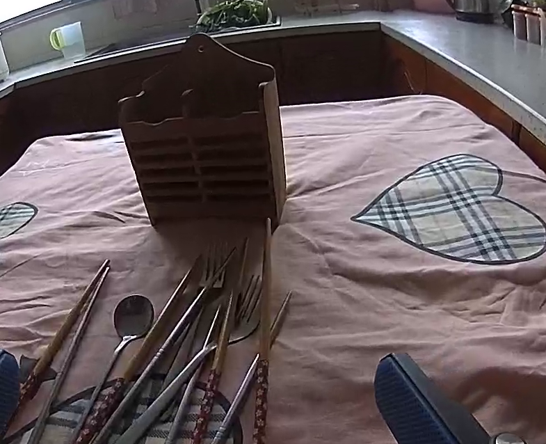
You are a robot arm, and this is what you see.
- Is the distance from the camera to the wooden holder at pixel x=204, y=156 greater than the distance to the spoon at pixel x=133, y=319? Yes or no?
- yes
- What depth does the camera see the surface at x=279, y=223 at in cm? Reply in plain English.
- 42.7 cm or so.
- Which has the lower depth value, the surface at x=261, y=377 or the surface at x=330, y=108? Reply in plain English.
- The surface at x=261, y=377 is closer.
